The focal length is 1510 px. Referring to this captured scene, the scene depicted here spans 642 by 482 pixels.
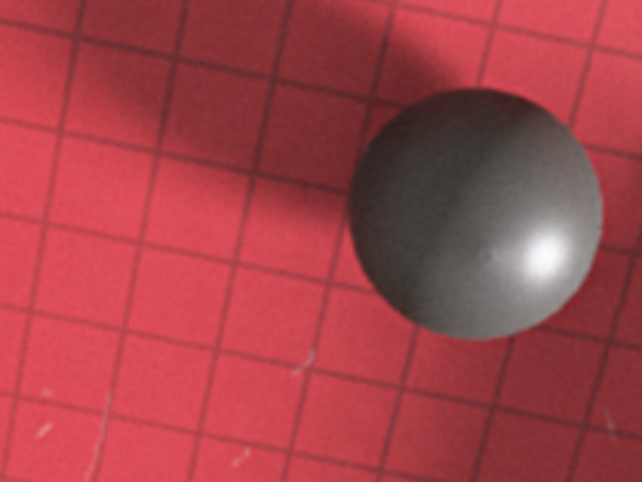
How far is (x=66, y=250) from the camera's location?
0.285m

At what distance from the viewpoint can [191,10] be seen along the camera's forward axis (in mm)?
269

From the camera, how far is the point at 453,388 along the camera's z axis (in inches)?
11.50

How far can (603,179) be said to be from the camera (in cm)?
27.8

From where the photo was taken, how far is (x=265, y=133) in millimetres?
276

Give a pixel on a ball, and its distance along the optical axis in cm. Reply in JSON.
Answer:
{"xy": [474, 213], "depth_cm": 23.6}

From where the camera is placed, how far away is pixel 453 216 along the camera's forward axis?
237mm

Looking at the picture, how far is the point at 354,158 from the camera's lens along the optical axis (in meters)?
0.277
